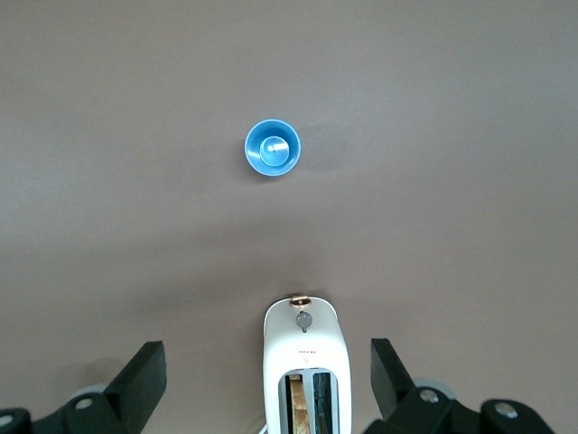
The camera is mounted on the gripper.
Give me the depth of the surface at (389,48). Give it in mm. The camera is 595 mm from the surface at (389,48).
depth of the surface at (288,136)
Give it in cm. The surface at (288,136) sits about 55.0 cm away.
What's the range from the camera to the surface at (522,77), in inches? About 23.8 in.
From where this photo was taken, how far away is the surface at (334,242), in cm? Looks like 64.7 cm.
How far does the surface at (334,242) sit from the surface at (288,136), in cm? The distance is about 21.7 cm.
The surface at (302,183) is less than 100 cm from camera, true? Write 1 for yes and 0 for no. 1
